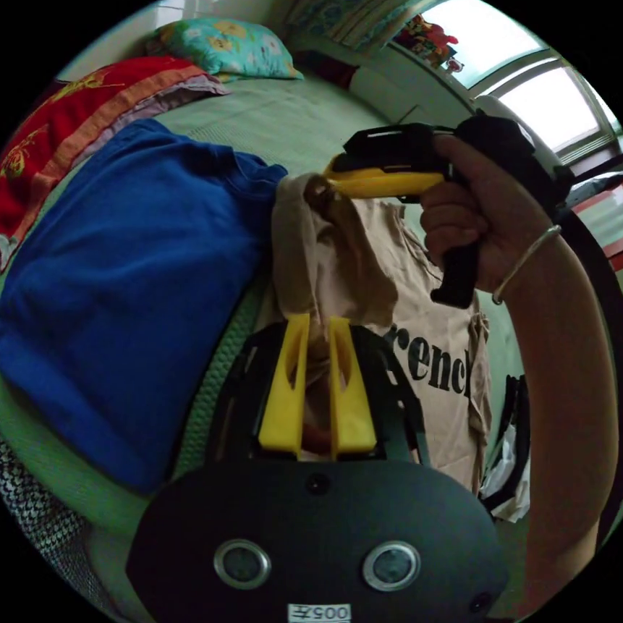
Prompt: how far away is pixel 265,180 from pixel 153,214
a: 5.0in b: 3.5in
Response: a

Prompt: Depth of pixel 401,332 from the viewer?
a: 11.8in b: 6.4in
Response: a

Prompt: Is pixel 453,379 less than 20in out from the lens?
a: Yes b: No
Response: a

